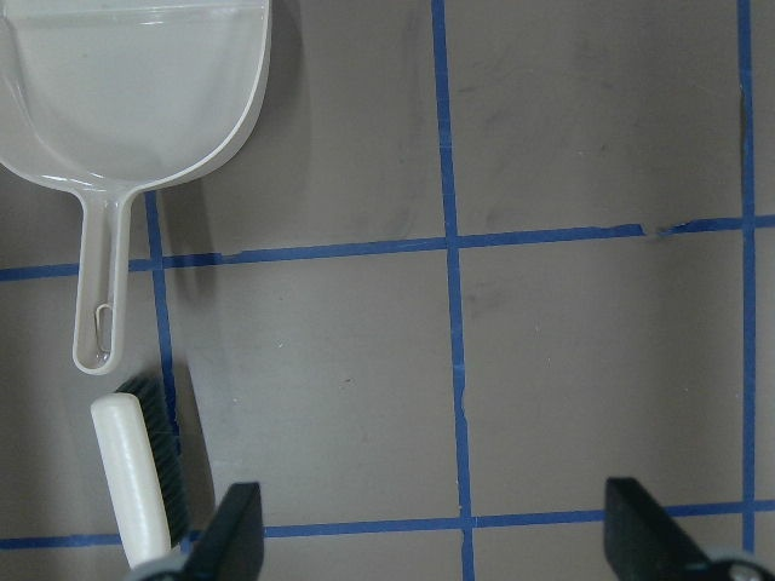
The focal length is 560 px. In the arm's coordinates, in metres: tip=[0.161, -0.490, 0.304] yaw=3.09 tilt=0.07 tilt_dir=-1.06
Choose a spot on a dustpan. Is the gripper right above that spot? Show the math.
Dustpan: at (135, 91)
Going straight down, the gripper lands at: (420, 349)
Offset right in the picture: about -0.225 m
Offset up in the picture: about 0.214 m
Picture right, in the arm's axes = (cos(yaw), sin(yaw)) = (cos(3.09), sin(3.09)) = (-0.999, 0.052)
Picture up, in the arm's axes = (-sin(yaw), cos(yaw)) = (-0.052, -0.999)
Move = offset right * picture right + offset up * picture up = -0.225 * (-0.999, 0.052) + 0.214 * (-0.052, -0.999) = (0.214, -0.225) m
New position = tip + move = (0.161, -0.490) + (0.214, -0.225) = (0.375, -0.715) m
Distance to move = sqrt(0.214^2 + (-0.225)^2) = 0.311 m
Lined up (within 0.02 m)? 0.311 >= 0.02, so no
